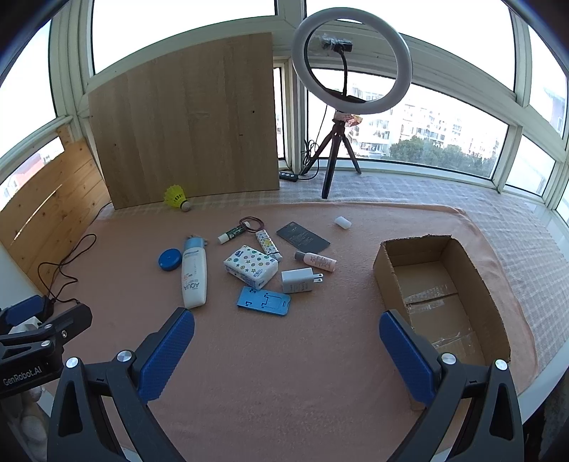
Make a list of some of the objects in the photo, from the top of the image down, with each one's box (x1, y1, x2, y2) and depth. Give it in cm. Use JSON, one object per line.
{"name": "yellow shuttlecock", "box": [164, 185, 191, 212], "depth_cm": 49.8}
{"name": "white plastic cap", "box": [334, 216, 352, 230], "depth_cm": 43.6}
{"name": "dark gray card", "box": [276, 222, 330, 254], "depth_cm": 41.9}
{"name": "cardboard box", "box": [374, 235, 510, 365], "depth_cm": 32.7}
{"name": "white lotion bottle", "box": [181, 236, 207, 309], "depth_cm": 33.9}
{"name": "white patterned tissue pack", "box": [224, 245, 278, 289], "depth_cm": 33.9}
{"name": "blue round lid", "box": [158, 248, 182, 271], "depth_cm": 37.9}
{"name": "small pink bottle", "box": [294, 251, 337, 272], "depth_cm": 35.5}
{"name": "white power adapter", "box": [281, 268, 323, 294], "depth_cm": 31.9}

